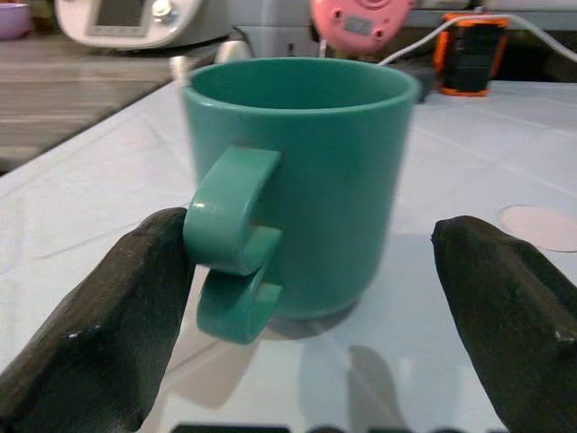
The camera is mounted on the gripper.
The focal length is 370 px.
### Relative to the camera, is the surface at (540, 183) farther off than the surface at (435, 397)? Return a boolean.
true

### Relative to the camera, is the surface at (285, 194) farther off than the surface at (350, 326)? Return a boolean.
false

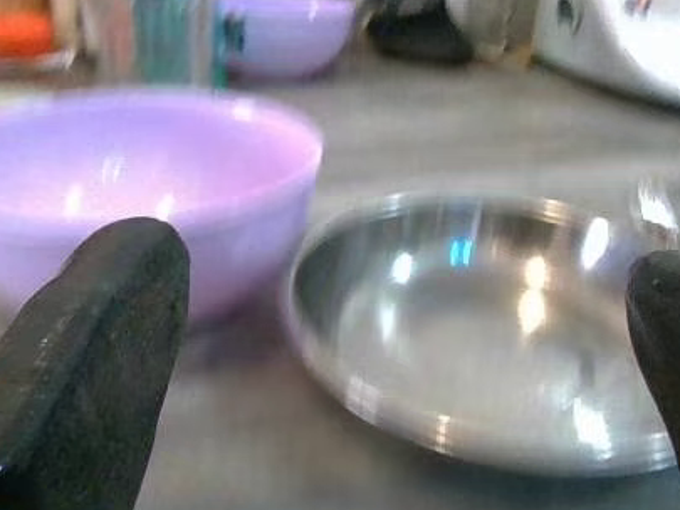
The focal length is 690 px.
### Relative to the camera, is the surface at (517, 489) farther off than the surface at (49, 150)? Return a boolean.
false

### Relative to the camera, is the surface at (237, 135) farther off than the surface at (606, 74)? Return a boolean.
false

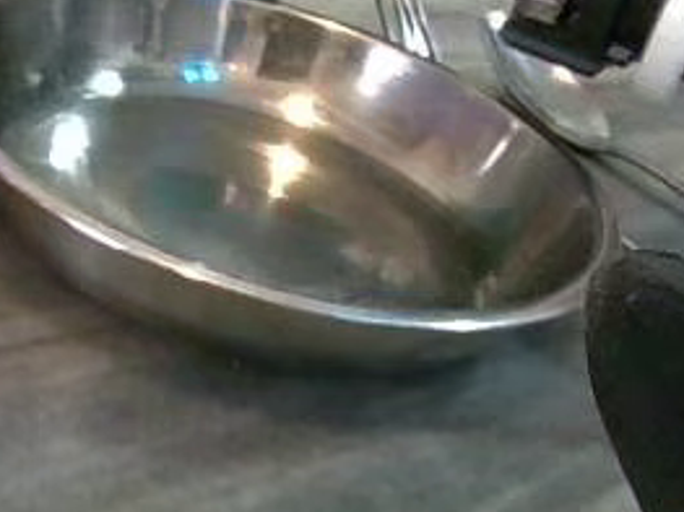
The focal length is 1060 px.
### Relative to the camera, is the surface at (362, 211) farther off than the surface at (89, 245)? Return a boolean.
true

### Relative to the camera, is the surface at (178, 24) farther off than the surface at (32, 165)? Return a boolean.
true

